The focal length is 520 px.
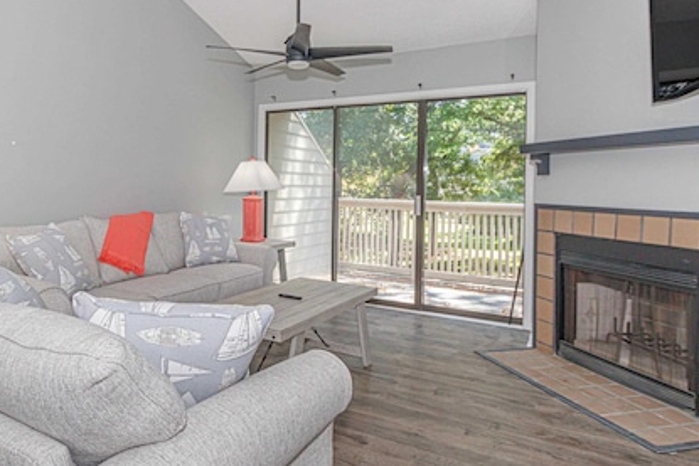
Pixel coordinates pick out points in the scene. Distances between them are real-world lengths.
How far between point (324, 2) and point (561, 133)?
209cm

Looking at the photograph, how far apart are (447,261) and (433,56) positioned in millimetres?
1880

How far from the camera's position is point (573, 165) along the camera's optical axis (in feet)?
12.0

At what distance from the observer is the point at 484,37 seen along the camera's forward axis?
447 centimetres

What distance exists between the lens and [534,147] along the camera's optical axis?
3.79 metres

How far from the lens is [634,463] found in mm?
2450

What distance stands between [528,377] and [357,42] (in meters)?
3.14

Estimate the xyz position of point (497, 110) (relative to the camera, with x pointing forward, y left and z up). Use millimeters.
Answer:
(4580, -1247, 1066)

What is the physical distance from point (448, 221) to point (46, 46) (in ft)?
11.7

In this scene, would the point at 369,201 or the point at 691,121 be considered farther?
the point at 369,201

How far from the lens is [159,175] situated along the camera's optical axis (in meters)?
4.32

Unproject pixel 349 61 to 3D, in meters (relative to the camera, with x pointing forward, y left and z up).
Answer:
(4.85, 0.01, 1.63)

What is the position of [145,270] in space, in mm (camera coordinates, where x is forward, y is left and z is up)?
(3738, 1513, -272)

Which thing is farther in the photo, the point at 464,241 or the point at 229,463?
the point at 464,241

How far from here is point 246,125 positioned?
5.42 metres

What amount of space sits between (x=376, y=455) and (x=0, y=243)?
2337 millimetres

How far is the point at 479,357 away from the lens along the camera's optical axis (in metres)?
3.75

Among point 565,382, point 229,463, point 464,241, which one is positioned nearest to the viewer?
point 229,463

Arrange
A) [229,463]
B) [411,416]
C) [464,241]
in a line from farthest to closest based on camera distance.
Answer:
[464,241], [411,416], [229,463]

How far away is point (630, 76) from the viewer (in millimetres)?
3182

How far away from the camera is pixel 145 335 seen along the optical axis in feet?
3.90

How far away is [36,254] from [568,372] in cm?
325
